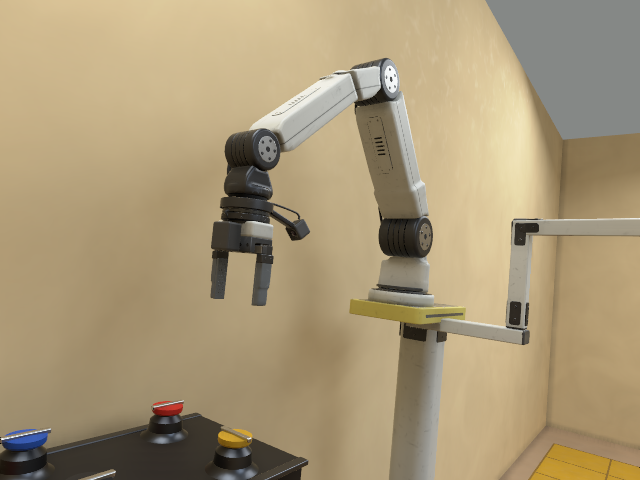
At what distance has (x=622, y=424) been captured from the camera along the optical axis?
3.29 metres

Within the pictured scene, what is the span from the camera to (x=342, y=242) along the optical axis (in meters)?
1.17

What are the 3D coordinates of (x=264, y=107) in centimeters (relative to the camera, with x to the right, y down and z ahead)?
(-11.4, -27.3, 92.0)

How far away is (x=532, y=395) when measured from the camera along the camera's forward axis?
3141 mm

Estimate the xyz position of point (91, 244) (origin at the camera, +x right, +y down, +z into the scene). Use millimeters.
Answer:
(-332, 7, 648)

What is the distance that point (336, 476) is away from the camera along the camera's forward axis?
1185 mm

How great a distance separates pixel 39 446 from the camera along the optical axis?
19.07 inches

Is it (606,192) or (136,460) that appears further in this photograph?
(606,192)

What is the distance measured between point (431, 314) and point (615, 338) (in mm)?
3275

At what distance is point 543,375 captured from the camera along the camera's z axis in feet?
11.28

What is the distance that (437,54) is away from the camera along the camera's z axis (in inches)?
63.45

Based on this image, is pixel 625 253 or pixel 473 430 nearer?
pixel 473 430

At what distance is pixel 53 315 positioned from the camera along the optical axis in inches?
24.04

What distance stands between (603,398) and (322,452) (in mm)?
3177

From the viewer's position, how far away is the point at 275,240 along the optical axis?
961mm

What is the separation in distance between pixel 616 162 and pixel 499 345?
6.886 feet

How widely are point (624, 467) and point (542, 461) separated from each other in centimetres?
54.4

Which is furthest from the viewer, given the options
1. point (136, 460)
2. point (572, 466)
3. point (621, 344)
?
point (621, 344)

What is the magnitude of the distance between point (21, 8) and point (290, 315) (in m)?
0.71

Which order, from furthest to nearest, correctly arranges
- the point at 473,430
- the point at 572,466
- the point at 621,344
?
1. the point at 621,344
2. the point at 572,466
3. the point at 473,430

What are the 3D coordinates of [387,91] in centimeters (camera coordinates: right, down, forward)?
(12.1, -26.5, 79.7)

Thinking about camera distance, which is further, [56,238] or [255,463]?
[56,238]

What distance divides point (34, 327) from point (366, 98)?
596 mm
